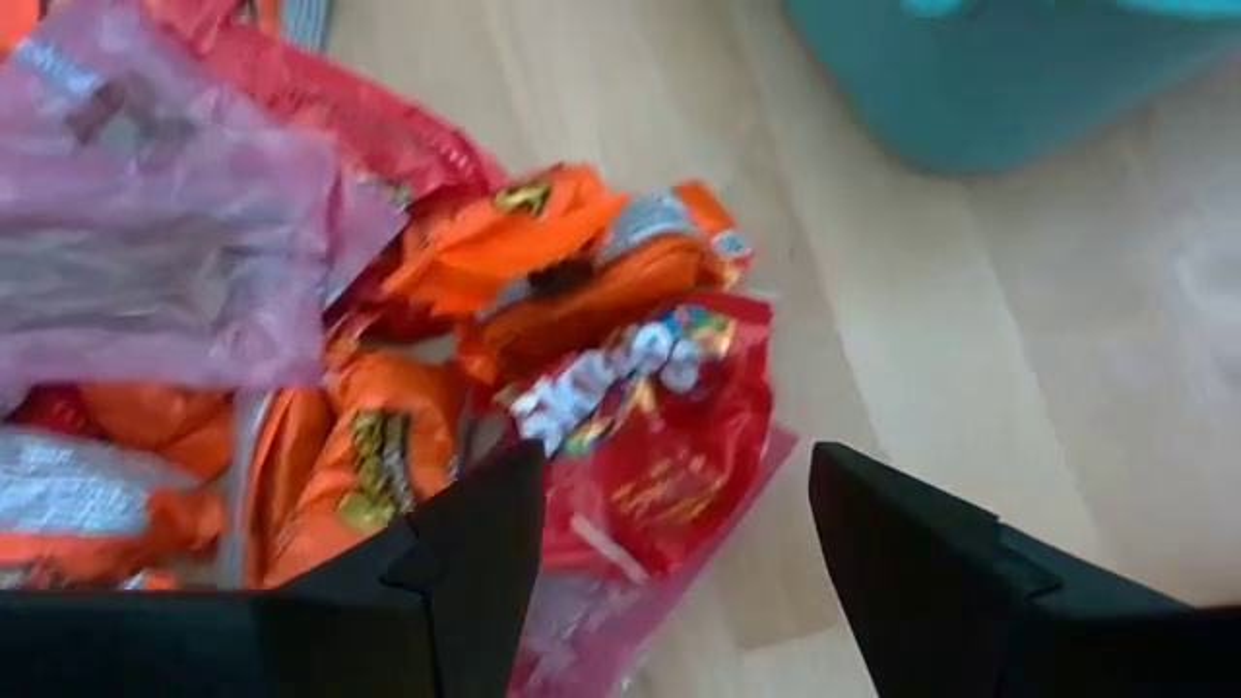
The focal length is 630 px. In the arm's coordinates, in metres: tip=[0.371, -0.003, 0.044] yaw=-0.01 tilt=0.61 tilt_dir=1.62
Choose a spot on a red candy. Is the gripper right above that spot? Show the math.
Red candy: pixel (650, 437)
Spot straight below the gripper: (680, 468)
Gap right in the picture ≈ -0.006 m
Gap up in the picture ≈ 0.006 m
Picture right, in the arm's axes = (cos(yaw), sin(yaw)) = (cos(-0.01), sin(-0.01)) = (1.000, -0.010)
Picture up, in the arm's axes = (-sin(yaw), cos(yaw)) = (0.010, 1.000)
Move = gap right * picture right + gap up * picture up = -0.006 * (1.000, -0.010) + 0.006 * (0.010, 1.000) = (-0.006, 0.006) m
New position = tip + move = (0.371, -0.003) + (-0.006, 0.006) = (0.365, 0.003) m
Length of the move = sqrt((-0.006)^2 + 0.006^2) = 0.008 m
Lined up (within 0.02 m)? 0.008 < 0.02, so yes
